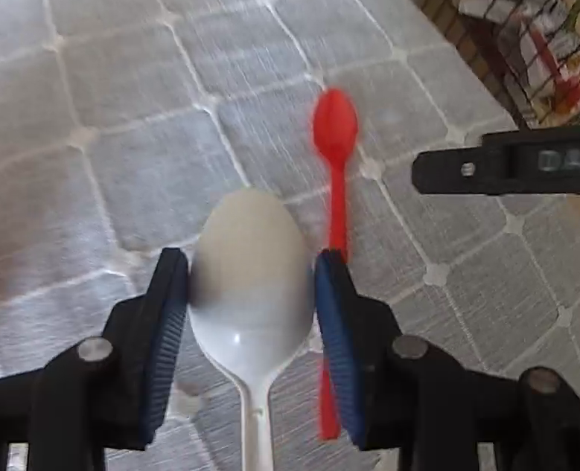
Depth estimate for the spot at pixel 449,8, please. 517 mm
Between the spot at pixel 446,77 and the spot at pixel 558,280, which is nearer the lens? the spot at pixel 558,280
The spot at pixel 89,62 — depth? 227 mm
